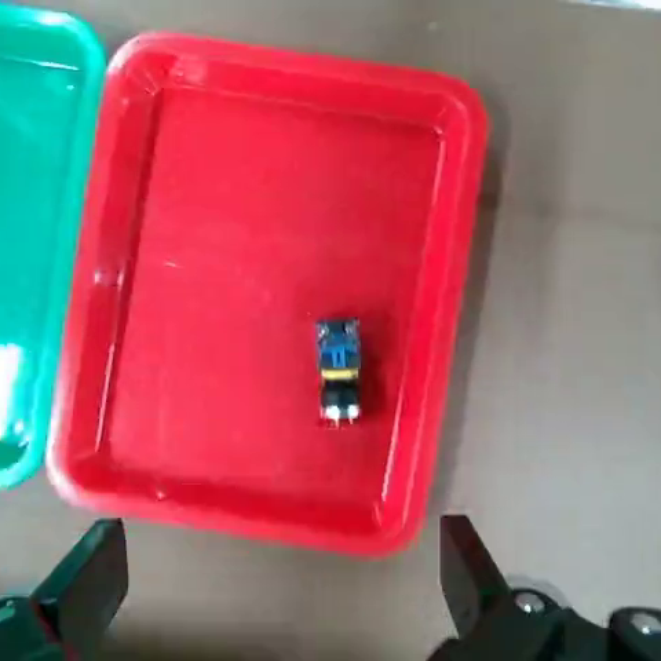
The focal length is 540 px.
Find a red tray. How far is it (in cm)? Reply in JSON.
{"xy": [277, 192], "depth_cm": 39.0}
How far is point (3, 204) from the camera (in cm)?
39.3
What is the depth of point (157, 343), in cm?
39.2
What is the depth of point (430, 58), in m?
0.389
